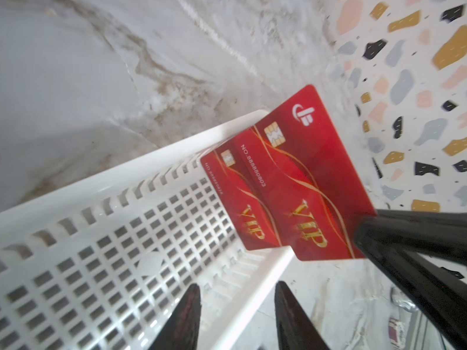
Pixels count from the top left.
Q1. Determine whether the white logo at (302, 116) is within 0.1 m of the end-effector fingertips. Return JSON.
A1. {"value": true}

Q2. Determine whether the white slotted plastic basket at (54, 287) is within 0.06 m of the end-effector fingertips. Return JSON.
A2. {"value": false}

